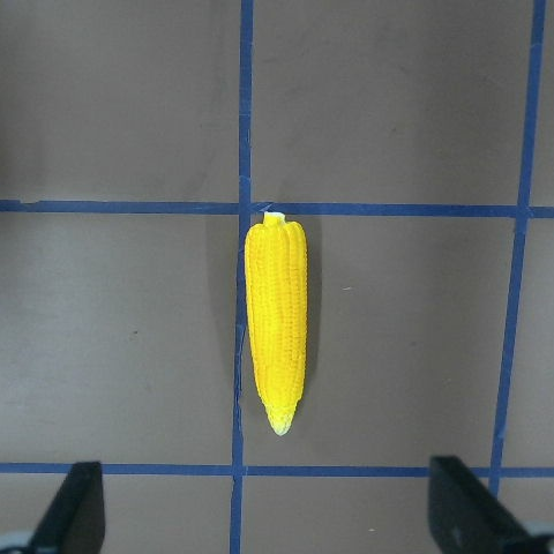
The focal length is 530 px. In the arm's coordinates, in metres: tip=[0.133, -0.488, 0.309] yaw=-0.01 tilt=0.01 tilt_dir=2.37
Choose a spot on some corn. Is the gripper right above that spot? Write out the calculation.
Corn: at (275, 253)
Where the gripper would land: (240, 312)
Gap right in the picture ~ 0.026 m
Gap up in the picture ~ 0.054 m
Picture right, in the arm's axes = (cos(yaw), sin(yaw)) = (cos(-0.01), sin(-0.01)) = (1.000, -0.010)
Picture up, in the arm's axes = (-sin(yaw), cos(yaw)) = (0.010, 1.000)
Move = gap right * picture right + gap up * picture up = 0.026 * (1.000, -0.010) + 0.054 * (0.010, 1.000) = (0.027, 0.054) m
Goal = tip + move = (0.133, -0.488) + (0.027, 0.054) = (0.160, -0.434) m
Distance to move = sqrt(0.027**2 + 0.054**2) = 0.060 m
Lined up (within 0.02 m)? 0.060 >= 0.02, so no
